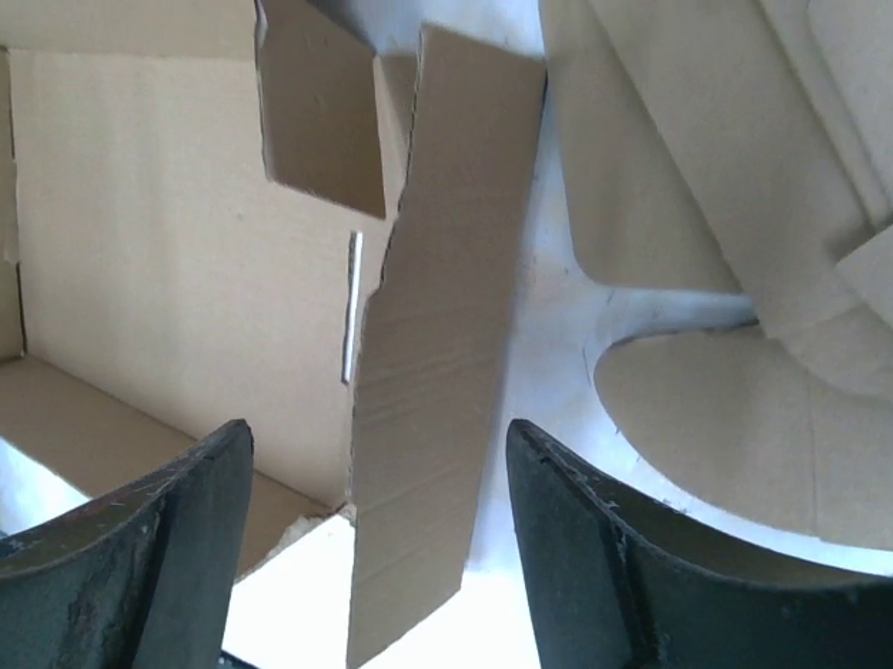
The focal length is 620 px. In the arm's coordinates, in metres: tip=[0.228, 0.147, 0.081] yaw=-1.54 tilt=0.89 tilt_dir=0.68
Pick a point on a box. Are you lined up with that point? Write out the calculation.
Box: at (153, 293)
Spot straight below the gripper: (465, 393)
Offset right in the image ~ -0.193 m
Offset up in the image ~ 0.012 m
Image right, in the arm's axes = (cos(yaw), sin(yaw)) = (cos(-1.54), sin(-1.54)) = (0.031, -1.000)
Image up, in the arm's axes = (-sin(yaw), cos(yaw)) = (1.000, 0.031)
Move = offset right * image right + offset up * image up = -0.193 * (0.031, -1.000) + 0.012 * (1.000, 0.031) = (0.006, 0.193) m
New position = tip + move = (0.228, 0.147) + (0.006, 0.193) = (0.234, 0.340) m
Distance to move = sqrt(0.006**2 + 0.193**2) = 0.193 m
Lined up (within 0.02 m)? 0.193 >= 0.02, so no
